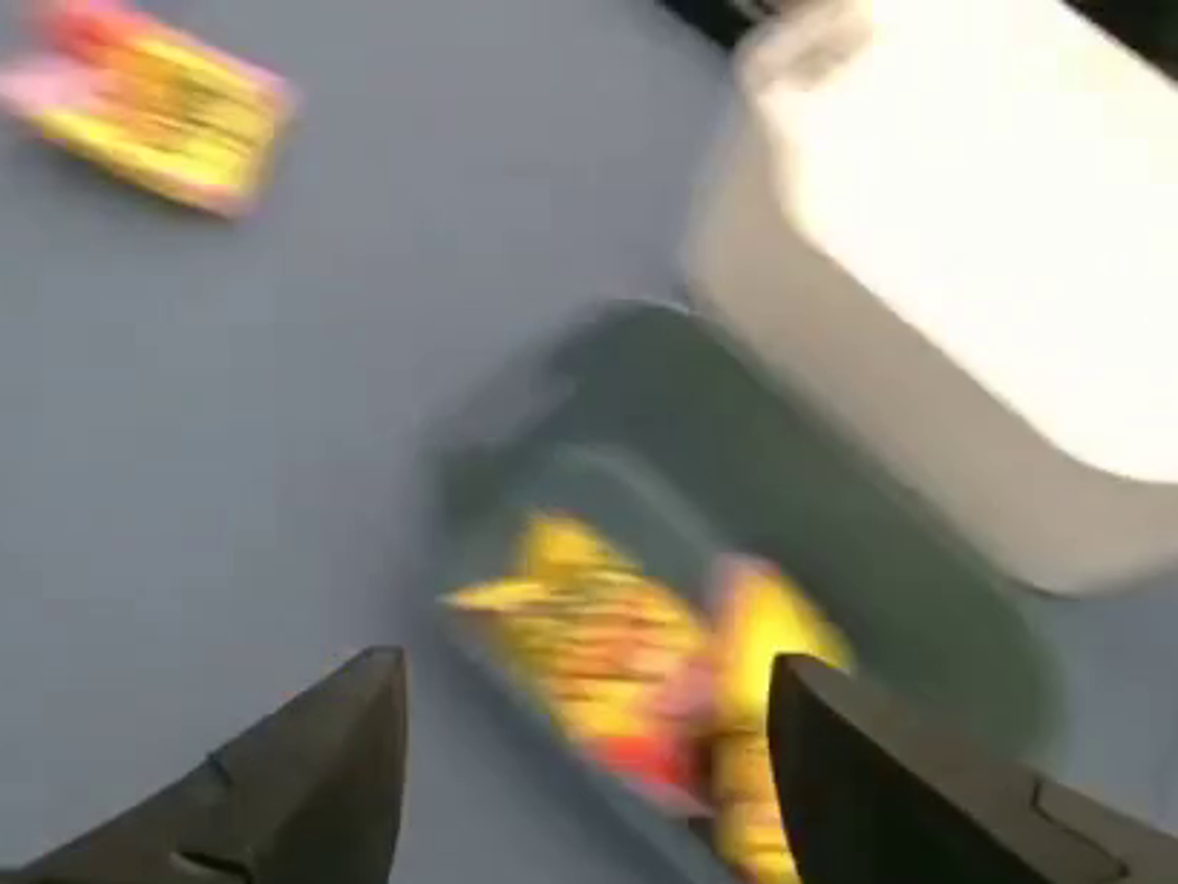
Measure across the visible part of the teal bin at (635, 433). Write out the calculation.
True size ~ 15.7 cm
Edges: (448, 424), (996, 574)
Size in the image = sqrt((996 - 448)**2 + (574 - 424)**2) = 568 px
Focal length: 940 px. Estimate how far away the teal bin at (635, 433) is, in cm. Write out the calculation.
Distance = focal length * true size / size in the image = 940 * 15.7 / 568 = 26.0 cm
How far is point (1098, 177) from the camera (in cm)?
33.1
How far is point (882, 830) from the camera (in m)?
0.08
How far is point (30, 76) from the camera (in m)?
0.29
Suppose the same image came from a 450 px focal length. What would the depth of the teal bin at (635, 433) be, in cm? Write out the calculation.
Distance = focal length * true size / size in the image = 450 * 15.7 / 568 = 12.4 cm
